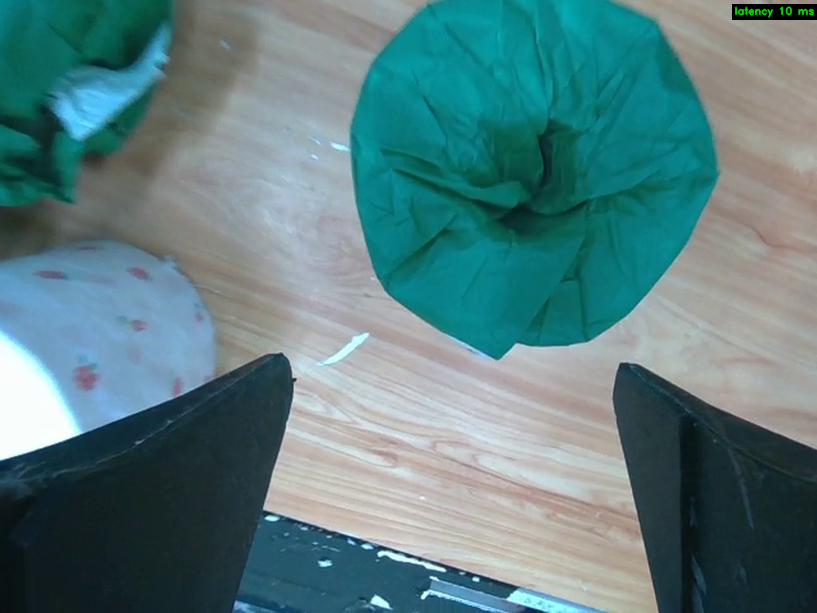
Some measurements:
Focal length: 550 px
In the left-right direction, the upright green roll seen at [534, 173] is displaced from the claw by 2.5 cm right.
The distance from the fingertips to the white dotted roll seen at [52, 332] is 14.6 cm.
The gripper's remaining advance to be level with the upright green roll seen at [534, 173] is 5.8 cm.
